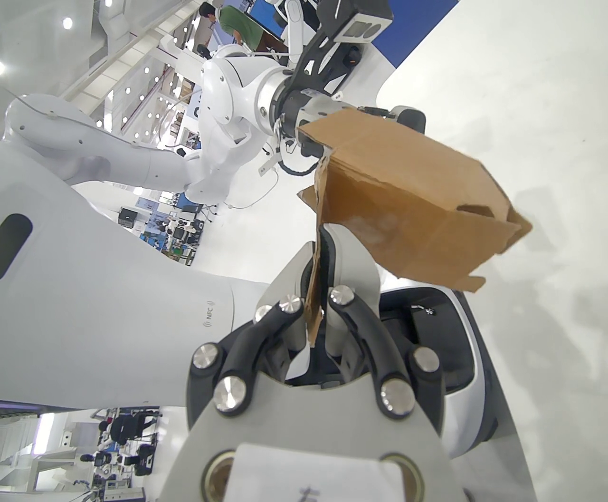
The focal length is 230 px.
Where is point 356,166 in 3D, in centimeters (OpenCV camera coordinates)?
(2.5, -4.0, 12.5)

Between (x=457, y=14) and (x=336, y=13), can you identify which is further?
(x=457, y=14)

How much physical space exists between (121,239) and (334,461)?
351 millimetres

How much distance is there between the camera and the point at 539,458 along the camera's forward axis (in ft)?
0.627

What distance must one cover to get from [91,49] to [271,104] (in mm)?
6804

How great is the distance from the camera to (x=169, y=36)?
482.9cm

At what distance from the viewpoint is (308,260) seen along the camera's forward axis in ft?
0.361

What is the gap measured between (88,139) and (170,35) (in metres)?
6.962

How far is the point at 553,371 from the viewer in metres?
0.207

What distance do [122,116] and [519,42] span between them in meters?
6.836

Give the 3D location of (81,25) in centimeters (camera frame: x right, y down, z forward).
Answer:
(-421.2, -389.7, 358.3)

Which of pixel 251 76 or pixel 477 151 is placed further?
pixel 477 151

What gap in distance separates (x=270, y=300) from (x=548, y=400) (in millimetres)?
302

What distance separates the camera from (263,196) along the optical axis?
3.334m

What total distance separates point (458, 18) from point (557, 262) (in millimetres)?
515

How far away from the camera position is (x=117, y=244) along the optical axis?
0.279 m

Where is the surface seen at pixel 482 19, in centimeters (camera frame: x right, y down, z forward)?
(31.4, -40.1, 38.7)

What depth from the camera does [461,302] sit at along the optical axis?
0.564 m

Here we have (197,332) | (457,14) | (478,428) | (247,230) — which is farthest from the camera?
(247,230)

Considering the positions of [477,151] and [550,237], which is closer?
[550,237]

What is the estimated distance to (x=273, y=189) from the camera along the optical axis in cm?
313.2

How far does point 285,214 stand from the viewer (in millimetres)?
2586

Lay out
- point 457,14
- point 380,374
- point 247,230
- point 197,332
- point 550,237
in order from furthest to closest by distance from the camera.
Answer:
point 247,230 → point 457,14 → point 197,332 → point 550,237 → point 380,374
